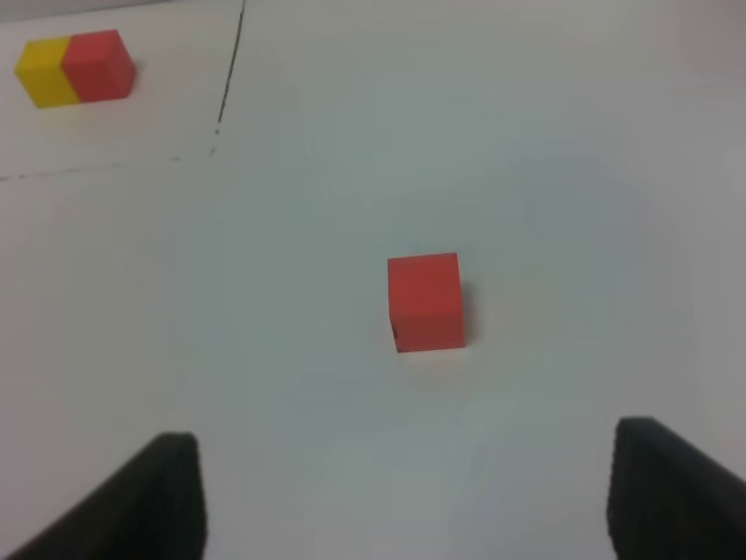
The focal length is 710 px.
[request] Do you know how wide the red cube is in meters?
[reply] approximately 0.038 m
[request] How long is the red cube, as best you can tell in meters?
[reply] approximately 0.053 m
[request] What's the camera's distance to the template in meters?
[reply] approximately 0.535 m
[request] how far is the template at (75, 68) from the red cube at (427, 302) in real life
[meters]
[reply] approximately 0.346 m
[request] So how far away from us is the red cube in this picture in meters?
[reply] approximately 0.367 m
